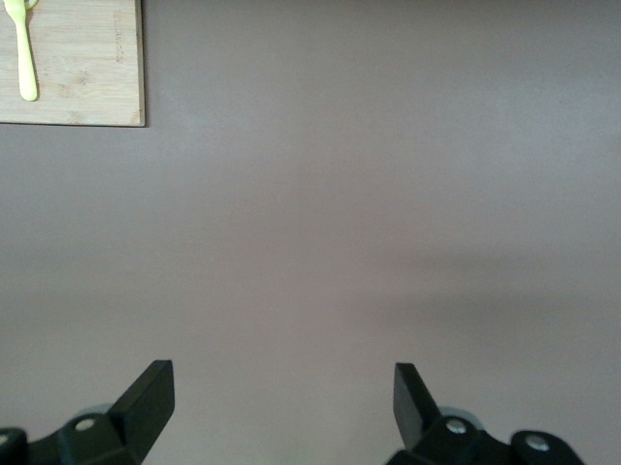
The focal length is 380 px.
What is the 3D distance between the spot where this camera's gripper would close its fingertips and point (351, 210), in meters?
0.427

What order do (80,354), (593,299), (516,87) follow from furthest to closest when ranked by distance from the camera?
(80,354) → (593,299) → (516,87)

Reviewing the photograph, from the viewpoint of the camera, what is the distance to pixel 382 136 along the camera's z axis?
0.554m

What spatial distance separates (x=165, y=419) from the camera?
0.481 feet

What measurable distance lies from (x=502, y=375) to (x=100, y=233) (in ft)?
2.260

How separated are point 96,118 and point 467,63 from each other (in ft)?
1.792

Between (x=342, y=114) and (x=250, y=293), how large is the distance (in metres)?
0.309

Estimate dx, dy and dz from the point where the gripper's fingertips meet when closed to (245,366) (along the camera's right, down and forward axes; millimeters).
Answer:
(-101, 161, 459)

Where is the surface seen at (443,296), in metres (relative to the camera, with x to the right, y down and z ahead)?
(0.208, 0.100, 0.594)

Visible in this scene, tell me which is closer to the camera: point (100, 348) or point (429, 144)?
point (429, 144)

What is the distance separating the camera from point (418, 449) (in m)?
0.098

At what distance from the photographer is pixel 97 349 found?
0.625m

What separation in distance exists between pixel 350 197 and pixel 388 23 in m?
0.251

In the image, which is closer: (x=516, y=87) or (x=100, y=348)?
(x=516, y=87)

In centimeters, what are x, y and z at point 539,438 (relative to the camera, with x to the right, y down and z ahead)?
(5.8, 5.2, 9.5)

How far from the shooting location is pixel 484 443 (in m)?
0.102

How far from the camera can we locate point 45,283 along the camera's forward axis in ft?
1.990

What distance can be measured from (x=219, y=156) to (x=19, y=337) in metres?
0.460

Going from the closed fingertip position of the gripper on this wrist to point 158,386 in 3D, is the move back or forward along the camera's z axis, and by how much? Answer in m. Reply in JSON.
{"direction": "back", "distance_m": 0.027}

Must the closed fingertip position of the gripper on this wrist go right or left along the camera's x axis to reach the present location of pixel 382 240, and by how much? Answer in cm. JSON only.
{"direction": "right", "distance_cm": 11.9}

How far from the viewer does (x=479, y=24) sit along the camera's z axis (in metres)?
0.524

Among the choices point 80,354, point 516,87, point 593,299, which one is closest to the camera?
point 516,87

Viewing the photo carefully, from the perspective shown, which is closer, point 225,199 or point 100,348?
point 225,199

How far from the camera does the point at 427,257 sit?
1.914 feet

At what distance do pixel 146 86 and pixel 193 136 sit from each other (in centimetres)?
9.8

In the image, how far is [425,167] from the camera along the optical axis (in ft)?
1.837

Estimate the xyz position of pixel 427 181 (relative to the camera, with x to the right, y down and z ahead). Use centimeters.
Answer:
(17.2, -7.9, 56.4)
